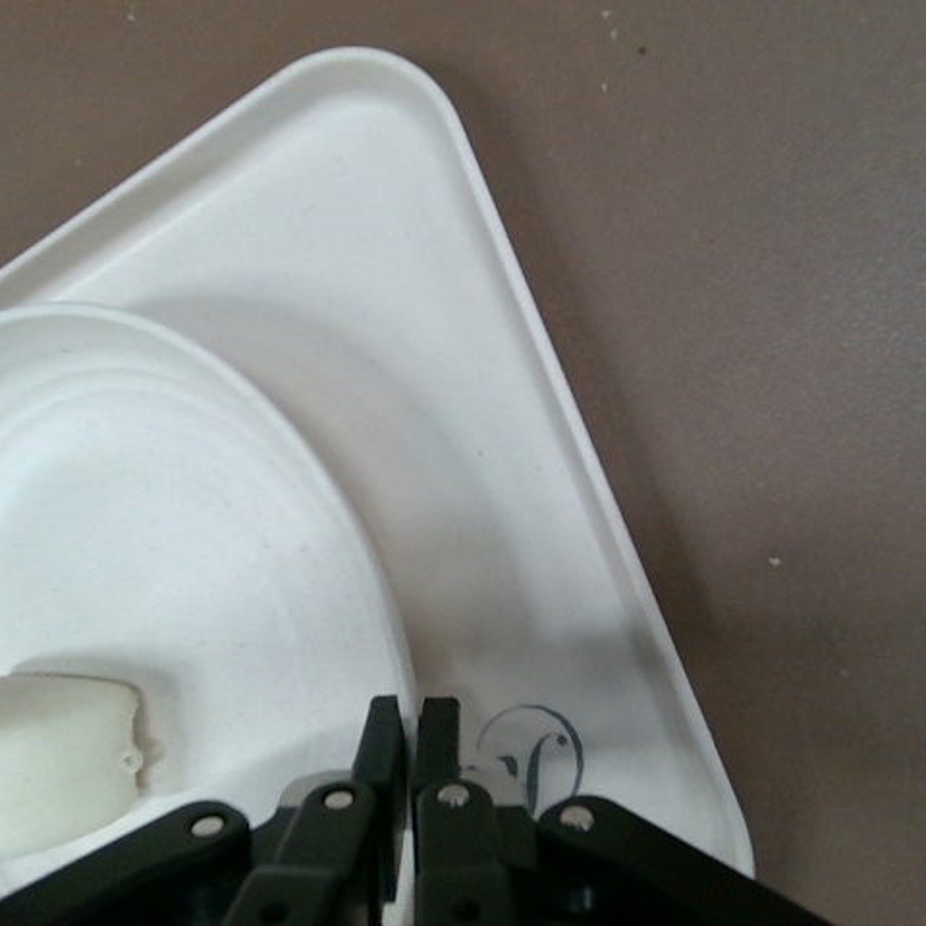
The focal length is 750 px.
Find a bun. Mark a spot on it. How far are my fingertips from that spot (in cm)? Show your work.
Where the fingertips would meet: at (414, 737), depth ≈ 16.4 cm
Bun: at (14, 761), depth ≈ 17.5 cm
Forward = object depth − fingertip depth = 17.5 − 16.4 = 1.1 cm
Right of the fingertips ≈ -9.5 cm
Down from the fingertips ≈ 1.0 cm
Straight-line distance = √(forward² + right² + down²) = √(1.1² + (-9.5)² + 1.0²) = 9.6 cm
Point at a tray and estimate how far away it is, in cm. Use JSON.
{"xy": [496, 444], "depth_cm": 16.7}
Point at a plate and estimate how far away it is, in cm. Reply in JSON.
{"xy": [130, 519], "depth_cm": 19.7}
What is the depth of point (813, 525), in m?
0.147
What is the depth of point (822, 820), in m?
0.147
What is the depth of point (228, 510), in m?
0.186
